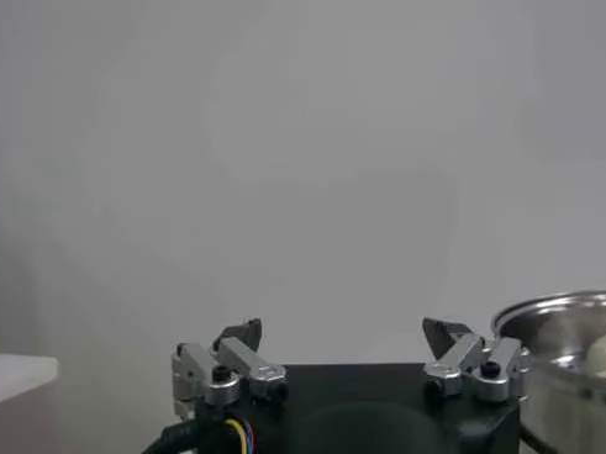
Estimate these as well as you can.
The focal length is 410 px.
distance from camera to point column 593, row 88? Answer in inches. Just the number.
23.9
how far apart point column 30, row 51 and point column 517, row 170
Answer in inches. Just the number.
32.7
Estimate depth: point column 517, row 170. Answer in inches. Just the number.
24.6
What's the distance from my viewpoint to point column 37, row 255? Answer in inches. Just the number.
28.1
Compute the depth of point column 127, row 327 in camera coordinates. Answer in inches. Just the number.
27.6
